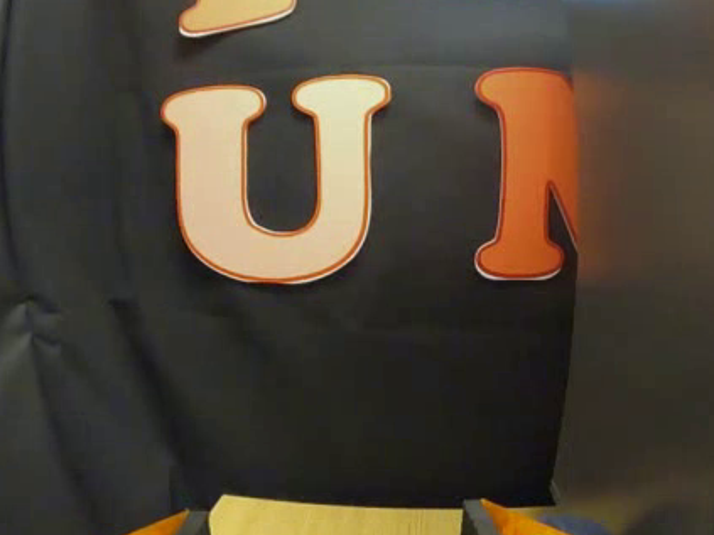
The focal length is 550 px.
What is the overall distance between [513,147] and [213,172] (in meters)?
0.41

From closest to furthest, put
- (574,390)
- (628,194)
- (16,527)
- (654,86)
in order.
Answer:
1. (654,86)
2. (628,194)
3. (574,390)
4. (16,527)

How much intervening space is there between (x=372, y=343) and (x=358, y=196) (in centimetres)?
22.8

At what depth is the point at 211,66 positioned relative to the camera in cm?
73.2

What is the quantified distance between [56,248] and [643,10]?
822 millimetres

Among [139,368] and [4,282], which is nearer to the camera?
[4,282]

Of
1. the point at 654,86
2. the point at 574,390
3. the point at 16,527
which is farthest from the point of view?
the point at 16,527

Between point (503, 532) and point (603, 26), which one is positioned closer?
point (503, 532)

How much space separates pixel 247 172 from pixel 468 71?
13.64 inches

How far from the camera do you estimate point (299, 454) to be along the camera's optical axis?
789 mm

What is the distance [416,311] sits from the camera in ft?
2.40

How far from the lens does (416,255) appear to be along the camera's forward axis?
72.4 cm

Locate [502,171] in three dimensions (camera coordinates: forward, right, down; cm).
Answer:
(69.3, 19.1, -14.4)

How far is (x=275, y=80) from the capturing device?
726 mm

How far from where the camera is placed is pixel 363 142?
720 millimetres

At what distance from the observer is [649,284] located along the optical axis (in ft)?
1.23

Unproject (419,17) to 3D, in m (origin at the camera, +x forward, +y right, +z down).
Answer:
(0.706, 0.091, -0.406)

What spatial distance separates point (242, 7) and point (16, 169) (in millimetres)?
445

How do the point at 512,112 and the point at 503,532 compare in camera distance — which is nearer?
the point at 503,532

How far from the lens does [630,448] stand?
1.244ft

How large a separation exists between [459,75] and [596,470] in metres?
0.58

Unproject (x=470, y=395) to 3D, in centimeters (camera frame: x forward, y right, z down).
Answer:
(73.6, 15.9, 20.3)

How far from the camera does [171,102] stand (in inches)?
28.85
